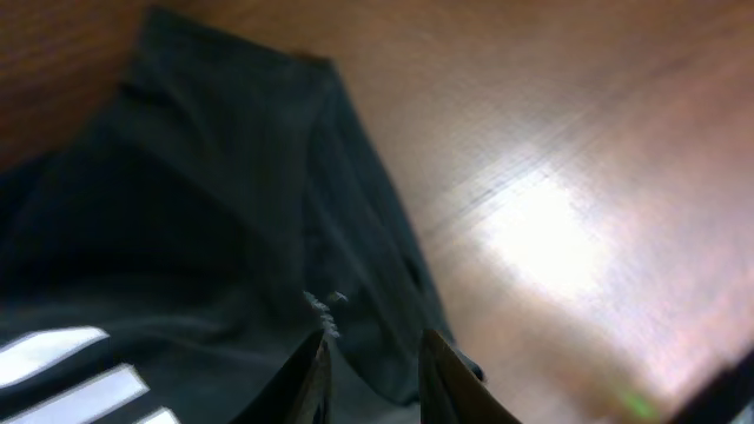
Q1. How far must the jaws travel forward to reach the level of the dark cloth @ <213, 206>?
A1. 101mm

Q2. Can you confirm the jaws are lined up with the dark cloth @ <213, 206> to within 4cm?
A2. No

